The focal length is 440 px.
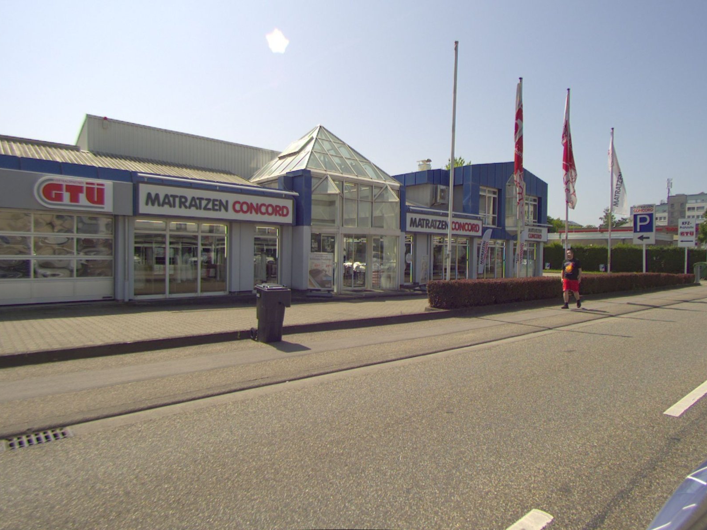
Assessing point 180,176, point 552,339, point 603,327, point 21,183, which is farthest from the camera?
point 180,176

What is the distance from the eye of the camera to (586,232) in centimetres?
5255

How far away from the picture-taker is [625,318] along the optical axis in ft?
38.2

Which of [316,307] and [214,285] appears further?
[214,285]

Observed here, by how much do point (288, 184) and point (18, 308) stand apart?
30.1 ft

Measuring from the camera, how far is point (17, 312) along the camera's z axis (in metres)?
10.8

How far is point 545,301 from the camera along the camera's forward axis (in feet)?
47.5

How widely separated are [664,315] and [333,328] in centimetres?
1002

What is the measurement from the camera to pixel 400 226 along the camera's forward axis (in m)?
18.9

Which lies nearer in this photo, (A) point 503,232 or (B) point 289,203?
(B) point 289,203

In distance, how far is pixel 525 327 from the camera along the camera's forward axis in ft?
32.3

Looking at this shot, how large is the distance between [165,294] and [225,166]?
27.6 feet

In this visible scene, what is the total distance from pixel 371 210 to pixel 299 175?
384 cm

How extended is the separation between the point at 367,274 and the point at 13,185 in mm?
12559

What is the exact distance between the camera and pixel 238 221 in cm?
1535

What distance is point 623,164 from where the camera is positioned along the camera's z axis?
64.0 feet

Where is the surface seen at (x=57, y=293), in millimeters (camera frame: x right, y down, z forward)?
(-8353, 758, 12299)

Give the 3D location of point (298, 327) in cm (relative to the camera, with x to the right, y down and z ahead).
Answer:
(-103, 111, 812)

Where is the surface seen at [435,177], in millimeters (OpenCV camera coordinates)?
(4690, -4818, 25081)

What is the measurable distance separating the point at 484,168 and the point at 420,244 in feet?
22.5

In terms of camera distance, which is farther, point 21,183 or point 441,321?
point 21,183

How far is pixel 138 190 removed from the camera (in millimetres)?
12722

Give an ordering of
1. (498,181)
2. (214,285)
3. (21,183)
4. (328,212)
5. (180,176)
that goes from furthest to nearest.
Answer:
(498,181)
(328,212)
(214,285)
(180,176)
(21,183)
